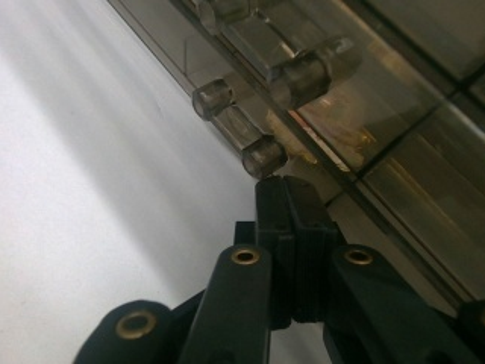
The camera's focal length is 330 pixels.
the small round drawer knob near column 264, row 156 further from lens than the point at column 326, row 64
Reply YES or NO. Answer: YES.
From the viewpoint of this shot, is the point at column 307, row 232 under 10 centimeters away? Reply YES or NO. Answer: YES.
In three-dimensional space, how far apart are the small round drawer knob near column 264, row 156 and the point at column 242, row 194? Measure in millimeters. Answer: 30 millimeters.
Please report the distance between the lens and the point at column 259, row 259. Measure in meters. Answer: 0.063 meters.
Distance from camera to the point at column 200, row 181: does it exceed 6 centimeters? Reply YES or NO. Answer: YES.
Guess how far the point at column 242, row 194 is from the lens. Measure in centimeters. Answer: 11.6 centimeters.
